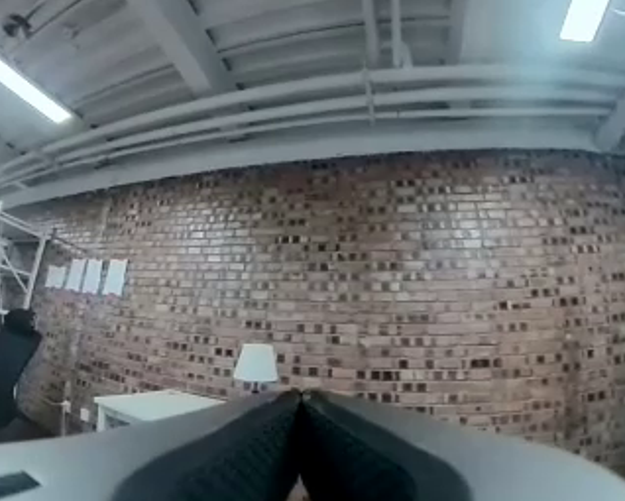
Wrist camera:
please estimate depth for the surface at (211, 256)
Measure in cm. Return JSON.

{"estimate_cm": 187.1}

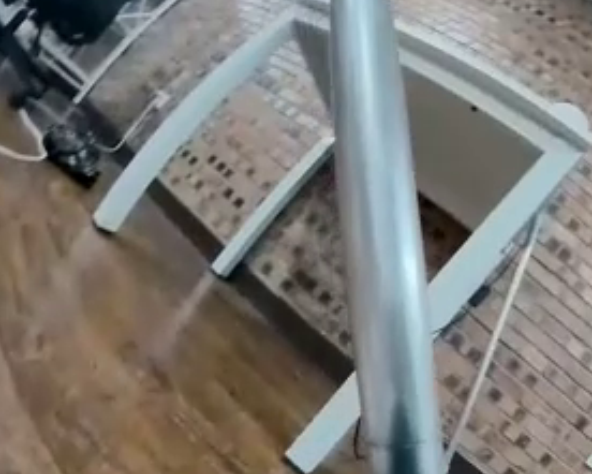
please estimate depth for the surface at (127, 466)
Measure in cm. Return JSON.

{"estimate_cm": 25.5}

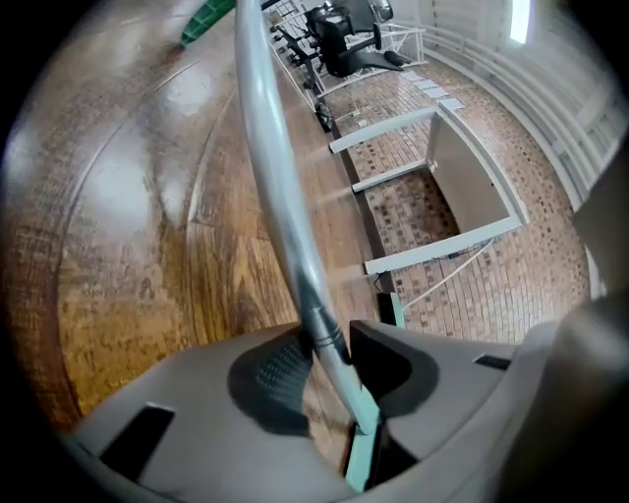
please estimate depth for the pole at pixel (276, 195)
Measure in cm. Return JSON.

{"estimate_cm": 6.7}

